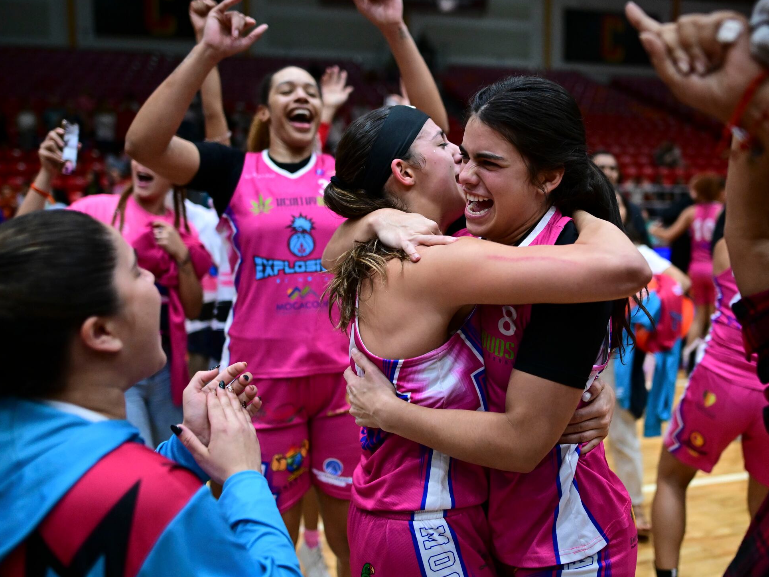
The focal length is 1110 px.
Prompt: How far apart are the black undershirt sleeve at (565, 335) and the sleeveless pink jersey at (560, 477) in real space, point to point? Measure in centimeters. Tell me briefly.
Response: Close to 26 centimeters.

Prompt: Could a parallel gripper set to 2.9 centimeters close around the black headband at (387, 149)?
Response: No

